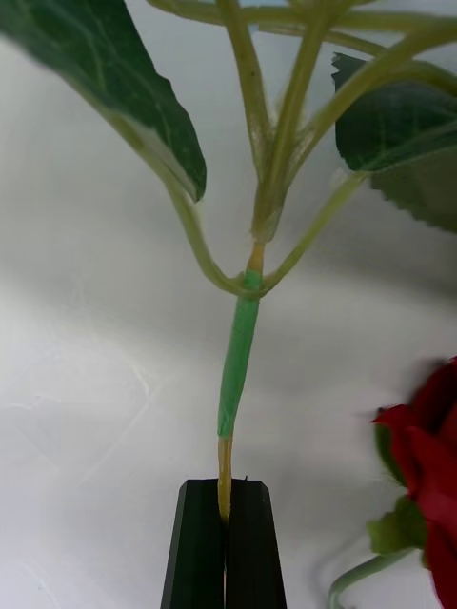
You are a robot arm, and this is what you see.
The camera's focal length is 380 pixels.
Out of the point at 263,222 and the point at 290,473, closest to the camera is the point at 263,222.
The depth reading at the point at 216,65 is 10.8 centimeters.
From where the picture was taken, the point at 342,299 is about 12.9 centimeters away.
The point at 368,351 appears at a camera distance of 13.5 centimeters.
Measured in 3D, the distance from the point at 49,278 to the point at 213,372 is 6.5 centimeters.
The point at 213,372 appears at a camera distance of 13.6 centimeters.
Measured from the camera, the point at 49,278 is 12.5 centimeters away.
